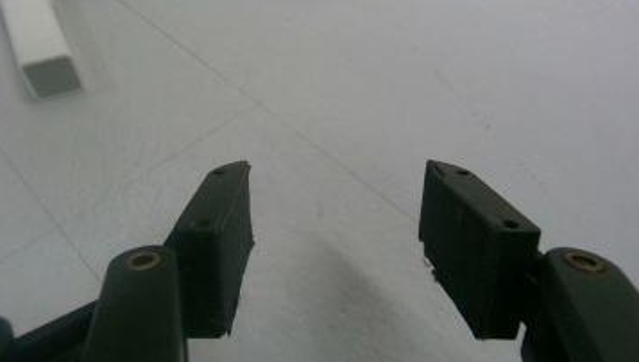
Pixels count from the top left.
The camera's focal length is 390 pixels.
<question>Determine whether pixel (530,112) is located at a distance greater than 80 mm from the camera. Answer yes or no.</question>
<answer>yes</answer>
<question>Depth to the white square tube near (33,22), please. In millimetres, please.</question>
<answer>157 mm</answer>
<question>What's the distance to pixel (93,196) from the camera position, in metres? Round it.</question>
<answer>0.14 m</answer>
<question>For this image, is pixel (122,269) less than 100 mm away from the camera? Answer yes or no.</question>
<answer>yes</answer>
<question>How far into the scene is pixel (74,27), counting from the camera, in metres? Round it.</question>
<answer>0.19 m</answer>
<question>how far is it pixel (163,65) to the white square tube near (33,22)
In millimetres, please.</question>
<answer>55 mm</answer>
